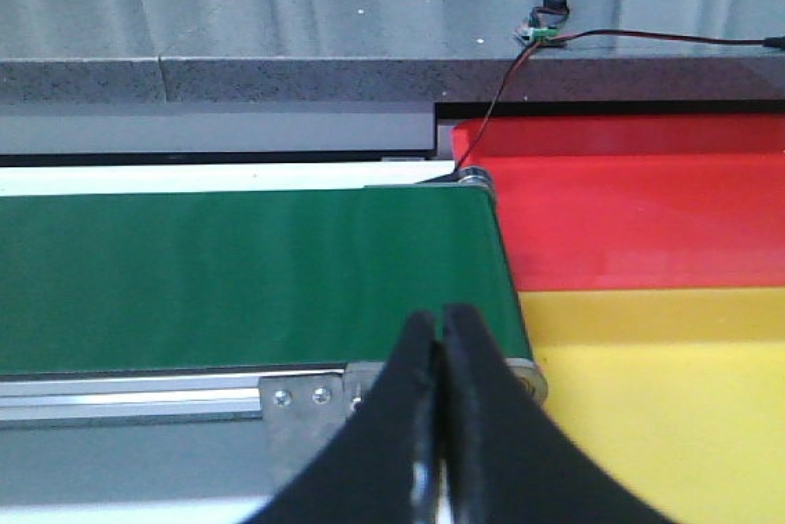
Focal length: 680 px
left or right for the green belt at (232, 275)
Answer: Left for the green belt at (232, 275).
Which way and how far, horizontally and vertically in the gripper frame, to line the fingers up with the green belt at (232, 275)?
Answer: The gripper should go 10.1 centimeters left and 8.8 centimeters down.
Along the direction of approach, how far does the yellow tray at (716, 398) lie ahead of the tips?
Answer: About 18.8 centimeters.
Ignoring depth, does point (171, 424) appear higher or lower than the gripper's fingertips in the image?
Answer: In the image, point (171, 424) appears lower than the gripper's fingertips.
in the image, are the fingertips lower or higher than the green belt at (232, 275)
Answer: The fingertips are lower in the image.
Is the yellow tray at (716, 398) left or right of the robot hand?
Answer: For the yellow tray at (716, 398), it's right.
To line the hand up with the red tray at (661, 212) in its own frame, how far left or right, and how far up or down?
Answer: To center the red tray at (661, 212) on the tool axis, the gripper moves 16.7 centimeters right and 13.7 centimeters down.
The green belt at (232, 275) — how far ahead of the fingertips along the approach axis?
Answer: Close to 19.0 centimeters.
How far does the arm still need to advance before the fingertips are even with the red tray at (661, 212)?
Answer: Close to 38.2 centimeters.
